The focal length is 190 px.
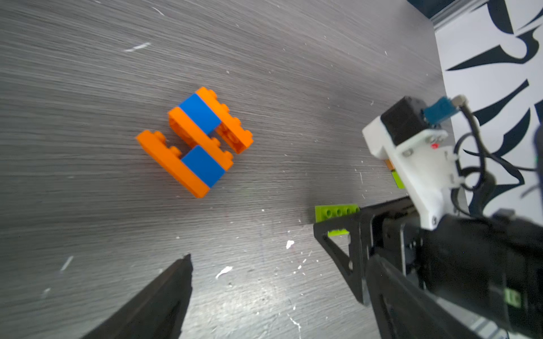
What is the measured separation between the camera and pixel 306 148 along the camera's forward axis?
0.835 ft

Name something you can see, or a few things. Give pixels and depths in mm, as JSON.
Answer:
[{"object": "orange-and-blue lego assembly", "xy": [194, 141], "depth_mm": 163}]

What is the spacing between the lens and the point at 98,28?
0.166m

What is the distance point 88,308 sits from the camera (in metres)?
0.135

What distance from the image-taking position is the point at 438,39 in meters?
0.611

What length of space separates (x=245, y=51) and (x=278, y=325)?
0.293 metres

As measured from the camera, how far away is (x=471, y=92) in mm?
525

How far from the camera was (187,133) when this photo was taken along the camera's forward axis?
0.160 meters

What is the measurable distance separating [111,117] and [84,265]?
10.9cm

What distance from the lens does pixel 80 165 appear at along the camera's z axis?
146mm

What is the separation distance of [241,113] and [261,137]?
3.4cm

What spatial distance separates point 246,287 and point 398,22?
1.977 ft

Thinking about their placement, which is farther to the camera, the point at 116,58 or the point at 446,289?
the point at 116,58

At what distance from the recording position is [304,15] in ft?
0.977

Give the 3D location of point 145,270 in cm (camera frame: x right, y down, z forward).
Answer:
(-10.6, 8.1, 15.4)

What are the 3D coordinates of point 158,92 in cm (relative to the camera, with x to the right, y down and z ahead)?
(-11.1, -6.4, 18.1)

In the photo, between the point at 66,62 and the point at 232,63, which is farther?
the point at 232,63

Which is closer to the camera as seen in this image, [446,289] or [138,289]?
[446,289]
